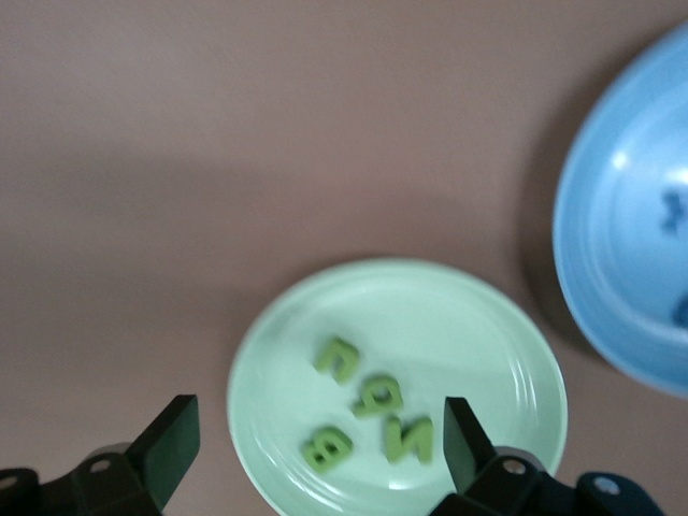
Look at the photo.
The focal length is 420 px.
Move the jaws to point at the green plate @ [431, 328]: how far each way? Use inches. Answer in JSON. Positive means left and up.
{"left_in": -2.4, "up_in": 0.6}
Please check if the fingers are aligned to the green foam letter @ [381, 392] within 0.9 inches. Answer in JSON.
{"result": false}
